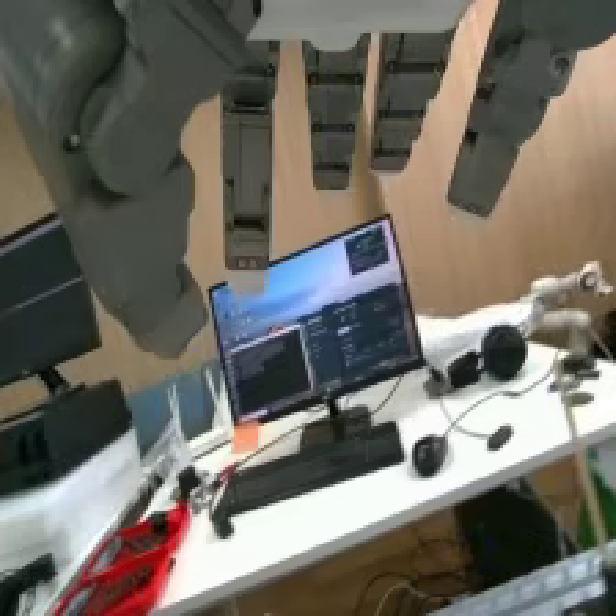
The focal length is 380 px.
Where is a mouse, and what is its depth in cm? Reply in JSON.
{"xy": [430, 452], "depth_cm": 72.1}
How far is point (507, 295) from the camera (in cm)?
256.5
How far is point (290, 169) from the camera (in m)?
2.727
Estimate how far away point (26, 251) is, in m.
1.106
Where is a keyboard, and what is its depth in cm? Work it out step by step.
Position in the image: (317, 466)
Edge pixels: (225, 497), (400, 440)
Apparent size = √((400 − 225)² + (497 − 440)²) = 184 px
Real size ≈ 42.0 cm
Depth = focal length × real size ÷ apparent size = 380 × 42.0 ÷ 184 = 86.7 cm
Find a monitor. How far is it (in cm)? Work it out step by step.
Position in the image: (334, 317)
Edge pixels: (222, 354), (407, 292)
Apparent size = √((407 − 222)² + (354 − 292)²) = 195 px
Real size ≈ 52.4 cm
Depth = focal length × real size ÷ apparent size = 380 × 52.4 ÷ 195 = 102.1 cm
